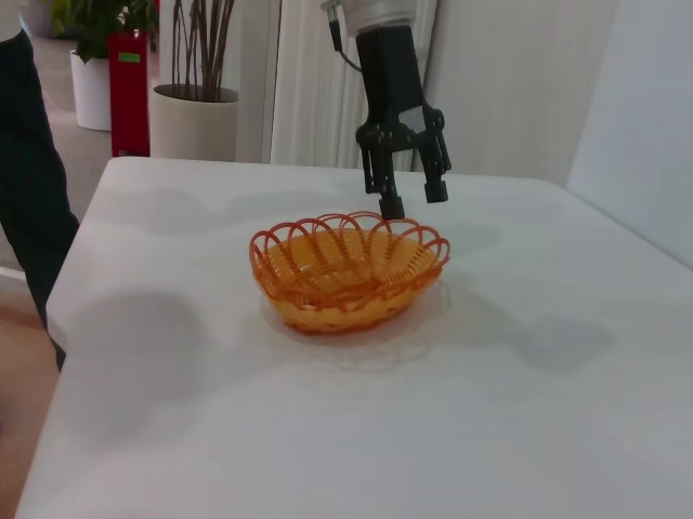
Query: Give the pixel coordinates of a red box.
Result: 129,88
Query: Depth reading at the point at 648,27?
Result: Maybe 76.0 cm.
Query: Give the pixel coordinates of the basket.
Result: 348,271
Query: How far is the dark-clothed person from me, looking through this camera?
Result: Around 129.9 cm.
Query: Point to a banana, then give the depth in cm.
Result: I don't see a banana.
